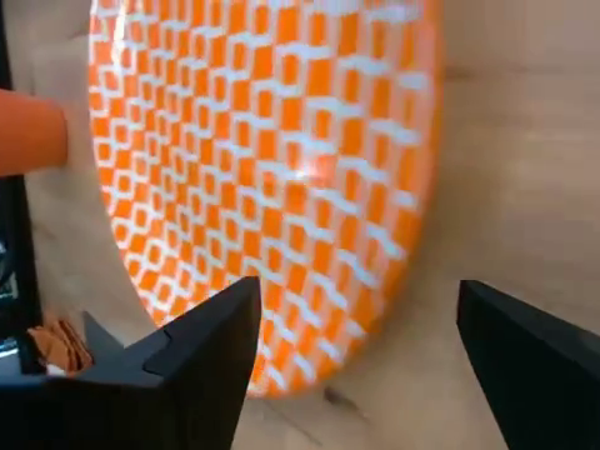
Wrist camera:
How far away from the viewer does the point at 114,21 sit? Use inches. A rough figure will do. From the lens, the point at 114,21 is about 9 inches away.
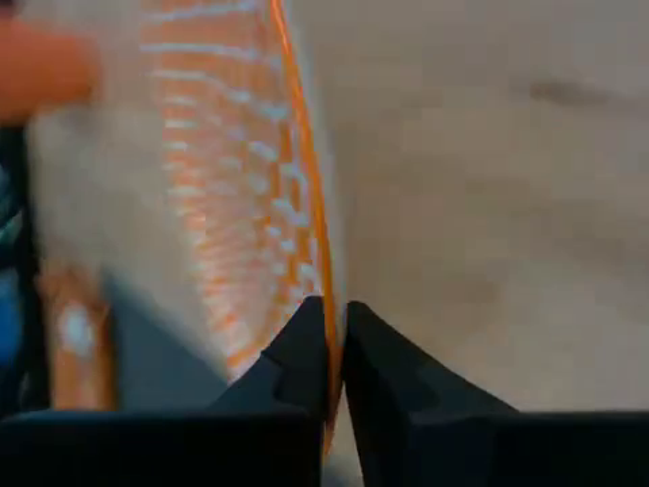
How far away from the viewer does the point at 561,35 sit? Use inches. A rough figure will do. From the lens, the point at 561,35 is about 5 inches away.
